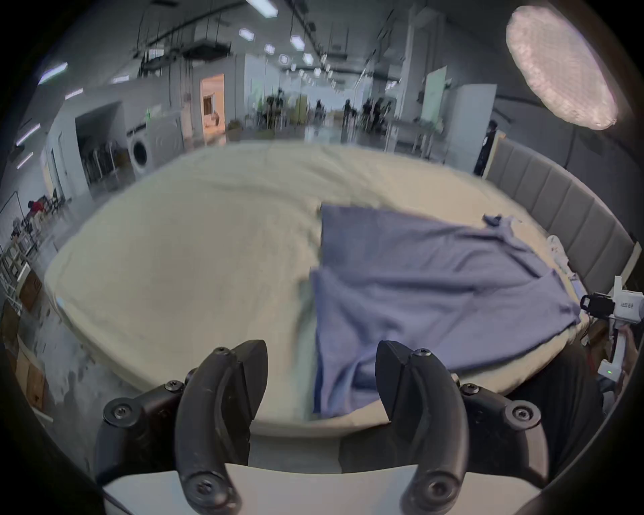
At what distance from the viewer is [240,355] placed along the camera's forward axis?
0.07m

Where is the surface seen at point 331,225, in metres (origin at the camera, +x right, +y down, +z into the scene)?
(0.015, -0.053, 0.303)

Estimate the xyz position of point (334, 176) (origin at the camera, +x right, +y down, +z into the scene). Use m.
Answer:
(0.031, -0.218, 0.480)

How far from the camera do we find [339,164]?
1.898ft

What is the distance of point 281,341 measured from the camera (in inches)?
6.86

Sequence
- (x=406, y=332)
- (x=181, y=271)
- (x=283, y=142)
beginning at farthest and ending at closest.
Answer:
(x=283, y=142) > (x=181, y=271) > (x=406, y=332)

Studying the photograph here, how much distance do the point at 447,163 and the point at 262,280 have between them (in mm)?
3973

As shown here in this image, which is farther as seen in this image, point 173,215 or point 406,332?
point 173,215

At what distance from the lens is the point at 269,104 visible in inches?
182.14

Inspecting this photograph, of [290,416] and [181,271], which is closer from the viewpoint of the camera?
[290,416]

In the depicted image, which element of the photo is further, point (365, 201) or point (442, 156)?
point (442, 156)

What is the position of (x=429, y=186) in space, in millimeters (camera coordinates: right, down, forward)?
(353, -237, 539)

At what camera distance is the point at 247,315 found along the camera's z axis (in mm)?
191

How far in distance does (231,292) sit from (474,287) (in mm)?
326

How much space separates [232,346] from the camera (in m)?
0.16

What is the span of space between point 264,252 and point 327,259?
3.45 inches

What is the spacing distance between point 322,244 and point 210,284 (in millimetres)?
162

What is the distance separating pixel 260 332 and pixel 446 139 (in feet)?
14.08

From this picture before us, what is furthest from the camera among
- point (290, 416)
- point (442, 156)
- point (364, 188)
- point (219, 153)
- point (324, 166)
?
point (442, 156)

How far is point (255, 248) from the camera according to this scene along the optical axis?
263 millimetres

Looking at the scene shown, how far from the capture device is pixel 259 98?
463.1cm

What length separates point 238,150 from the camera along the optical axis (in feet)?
2.41

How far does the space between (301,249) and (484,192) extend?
3.178ft
